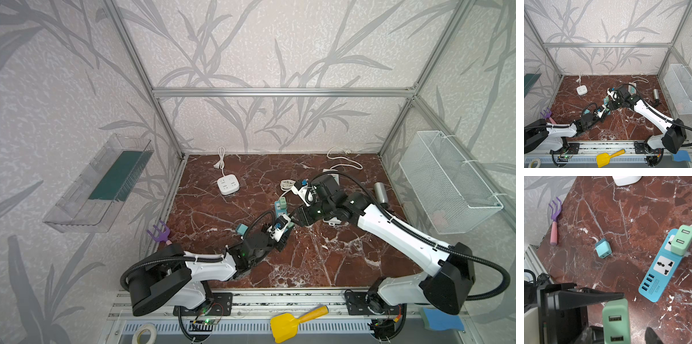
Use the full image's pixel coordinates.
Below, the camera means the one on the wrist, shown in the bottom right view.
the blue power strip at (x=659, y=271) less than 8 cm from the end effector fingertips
nope
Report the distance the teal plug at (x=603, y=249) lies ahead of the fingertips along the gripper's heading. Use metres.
0.257 m ahead.
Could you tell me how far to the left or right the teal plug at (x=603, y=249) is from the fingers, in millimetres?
Roughly 38 mm to the left for the teal plug at (x=603, y=249).
